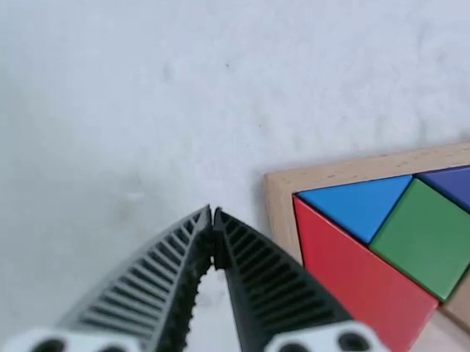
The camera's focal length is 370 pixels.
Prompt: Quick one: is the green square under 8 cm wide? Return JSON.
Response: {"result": true}

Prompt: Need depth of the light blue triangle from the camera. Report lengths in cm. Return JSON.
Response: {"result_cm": 14.8}

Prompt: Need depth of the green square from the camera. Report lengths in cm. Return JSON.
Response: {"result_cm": 14.5}

